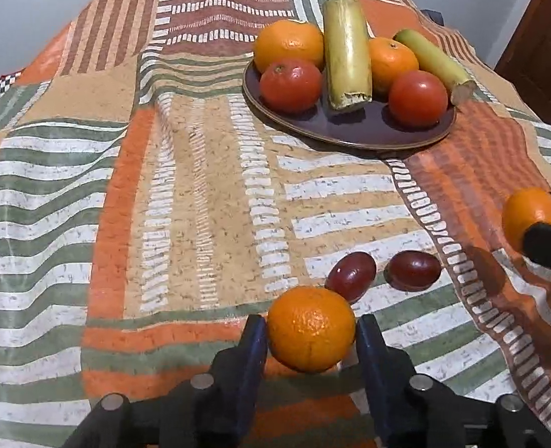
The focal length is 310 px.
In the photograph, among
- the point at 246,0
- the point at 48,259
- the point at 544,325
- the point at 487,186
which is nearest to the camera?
the point at 544,325

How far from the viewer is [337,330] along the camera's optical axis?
0.109m

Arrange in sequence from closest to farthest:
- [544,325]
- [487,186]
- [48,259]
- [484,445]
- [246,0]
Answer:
[484,445] → [544,325] → [48,259] → [487,186] → [246,0]

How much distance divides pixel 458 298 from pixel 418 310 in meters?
0.026

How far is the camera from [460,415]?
5.4 centimetres

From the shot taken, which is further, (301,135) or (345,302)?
(301,135)

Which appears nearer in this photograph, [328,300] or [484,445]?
[484,445]

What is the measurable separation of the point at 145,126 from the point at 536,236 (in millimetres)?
265

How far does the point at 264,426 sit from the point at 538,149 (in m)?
0.366

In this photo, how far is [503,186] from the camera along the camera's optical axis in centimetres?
18.8

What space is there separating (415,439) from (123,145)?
0.790 ft

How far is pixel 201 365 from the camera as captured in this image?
0.120 metres

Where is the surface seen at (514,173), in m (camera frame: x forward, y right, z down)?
(0.203, 0.201, -0.048)

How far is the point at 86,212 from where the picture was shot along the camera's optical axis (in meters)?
0.164

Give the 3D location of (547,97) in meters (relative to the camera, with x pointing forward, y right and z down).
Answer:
(1.256, 1.680, -0.865)

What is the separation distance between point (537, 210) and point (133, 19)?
18.09 inches

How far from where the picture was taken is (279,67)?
0.685 feet

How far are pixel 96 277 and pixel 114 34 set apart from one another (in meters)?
0.335

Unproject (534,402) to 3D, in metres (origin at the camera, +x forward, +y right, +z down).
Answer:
(0.088, 0.122, 0.085)

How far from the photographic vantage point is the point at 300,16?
365 mm

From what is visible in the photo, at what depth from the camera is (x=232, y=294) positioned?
0.147 m

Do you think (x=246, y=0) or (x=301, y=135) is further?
(x=246, y=0)

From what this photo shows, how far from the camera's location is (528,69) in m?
1.328
